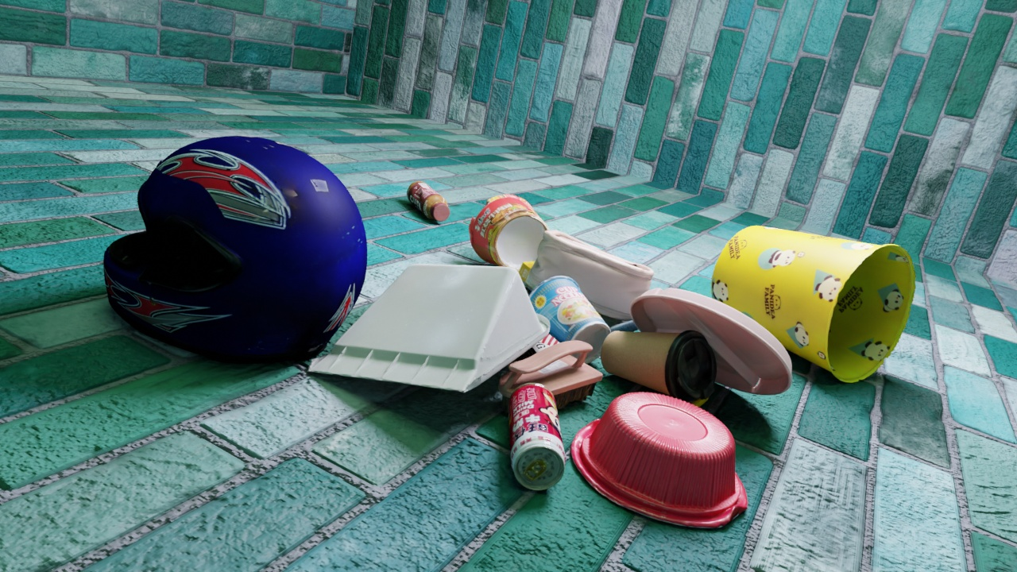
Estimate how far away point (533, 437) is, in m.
0.73
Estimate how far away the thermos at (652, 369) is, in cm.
95.7
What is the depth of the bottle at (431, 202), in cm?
164.5
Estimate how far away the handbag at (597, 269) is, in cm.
125.1
